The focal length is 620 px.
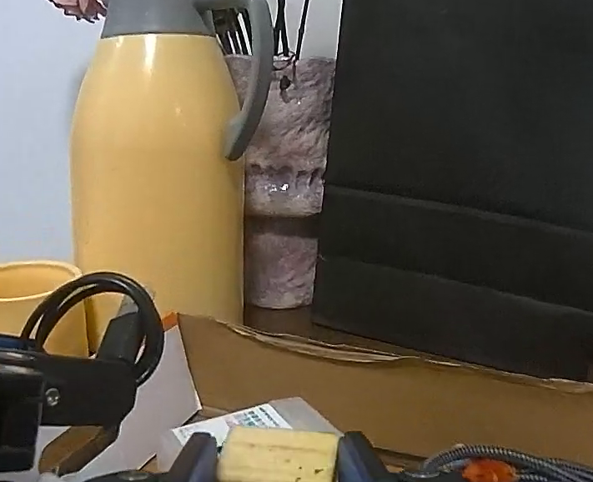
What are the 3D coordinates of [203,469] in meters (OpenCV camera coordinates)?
(-0.018, 0.045, 0.116)

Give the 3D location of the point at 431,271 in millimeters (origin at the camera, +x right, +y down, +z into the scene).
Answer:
(112, 24, 510)

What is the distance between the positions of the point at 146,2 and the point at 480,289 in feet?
1.122

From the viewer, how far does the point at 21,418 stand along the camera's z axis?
0.105 meters

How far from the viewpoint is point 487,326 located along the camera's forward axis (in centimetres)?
48.8

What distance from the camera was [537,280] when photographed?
0.465 meters

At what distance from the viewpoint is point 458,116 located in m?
0.482

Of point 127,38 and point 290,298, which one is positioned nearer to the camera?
point 127,38

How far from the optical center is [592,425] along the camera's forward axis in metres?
0.305

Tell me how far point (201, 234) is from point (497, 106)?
0.248 metres

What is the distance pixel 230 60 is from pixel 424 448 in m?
0.321

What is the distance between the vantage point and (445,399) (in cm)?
33.3

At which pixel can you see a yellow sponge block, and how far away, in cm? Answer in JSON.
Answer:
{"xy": [278, 466], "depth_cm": 13.1}

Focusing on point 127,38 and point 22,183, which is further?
point 22,183

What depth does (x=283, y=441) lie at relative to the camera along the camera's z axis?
0.138m

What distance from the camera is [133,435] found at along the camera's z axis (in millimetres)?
327

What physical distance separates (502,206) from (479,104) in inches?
3.23

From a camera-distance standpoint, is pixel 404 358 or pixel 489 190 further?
pixel 489 190
